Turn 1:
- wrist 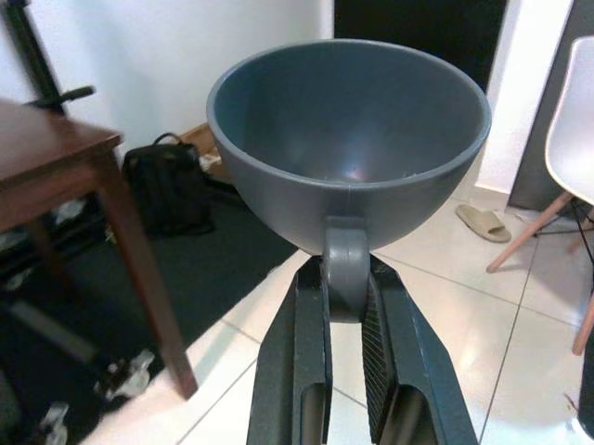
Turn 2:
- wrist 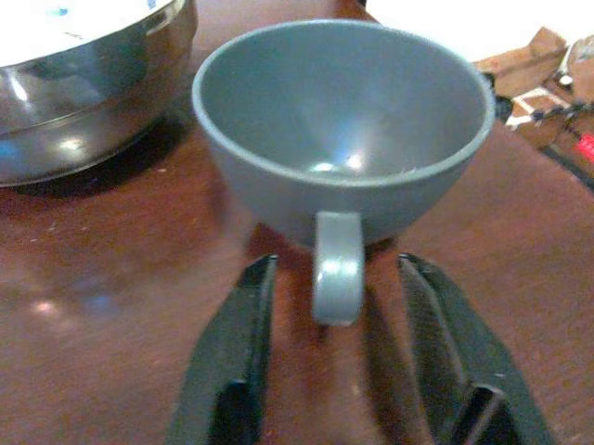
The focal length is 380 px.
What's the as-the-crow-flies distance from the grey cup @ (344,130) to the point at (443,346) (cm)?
12.6
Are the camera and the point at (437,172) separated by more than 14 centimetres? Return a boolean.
false
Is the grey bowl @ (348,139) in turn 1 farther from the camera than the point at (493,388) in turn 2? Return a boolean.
true
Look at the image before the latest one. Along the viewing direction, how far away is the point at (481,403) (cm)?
81.5
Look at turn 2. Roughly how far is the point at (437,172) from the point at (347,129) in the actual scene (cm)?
8.9
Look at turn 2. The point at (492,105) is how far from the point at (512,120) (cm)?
92.0
